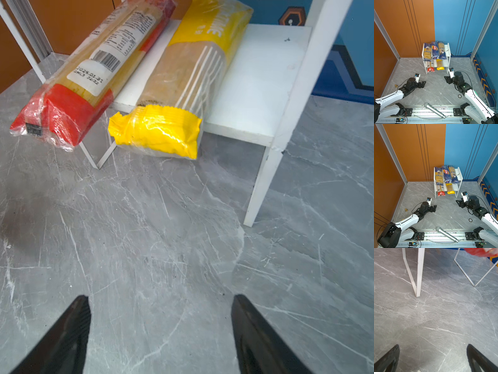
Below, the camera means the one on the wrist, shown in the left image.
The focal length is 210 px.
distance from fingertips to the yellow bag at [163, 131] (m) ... 0.110
